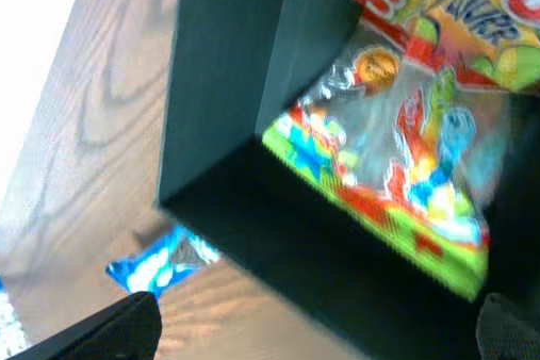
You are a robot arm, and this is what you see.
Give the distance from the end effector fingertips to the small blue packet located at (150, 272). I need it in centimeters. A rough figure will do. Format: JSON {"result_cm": 25}
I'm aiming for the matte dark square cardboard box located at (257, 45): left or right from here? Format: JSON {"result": "left"}
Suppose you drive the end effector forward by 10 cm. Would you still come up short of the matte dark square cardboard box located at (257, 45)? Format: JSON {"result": true}
